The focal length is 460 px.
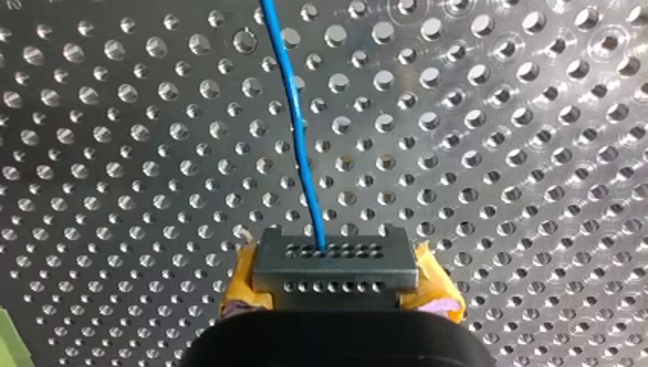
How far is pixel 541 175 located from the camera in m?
0.220

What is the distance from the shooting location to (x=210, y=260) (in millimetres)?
270

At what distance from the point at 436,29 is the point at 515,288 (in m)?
0.149

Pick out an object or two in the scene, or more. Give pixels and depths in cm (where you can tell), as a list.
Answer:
- perforated table (495,190): 22.6 cm
- blue cable (301,153)

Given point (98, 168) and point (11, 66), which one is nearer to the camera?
point (11, 66)

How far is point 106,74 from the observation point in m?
0.217

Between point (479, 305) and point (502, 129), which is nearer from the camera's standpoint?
point (502, 129)

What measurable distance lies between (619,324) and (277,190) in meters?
0.210

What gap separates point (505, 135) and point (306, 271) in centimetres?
13.9

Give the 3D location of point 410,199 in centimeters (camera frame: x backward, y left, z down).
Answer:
(-23.3, -4.3, 0.2)

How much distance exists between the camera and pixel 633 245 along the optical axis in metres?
0.235

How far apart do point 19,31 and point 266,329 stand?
0.205m

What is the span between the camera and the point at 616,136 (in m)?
0.206

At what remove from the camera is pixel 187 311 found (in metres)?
0.291

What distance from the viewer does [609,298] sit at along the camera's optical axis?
254mm

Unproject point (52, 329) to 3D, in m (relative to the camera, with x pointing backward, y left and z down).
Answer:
(-0.312, 0.185, 0.090)

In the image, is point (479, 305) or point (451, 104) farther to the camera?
point (479, 305)

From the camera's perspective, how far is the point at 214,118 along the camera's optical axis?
220 millimetres
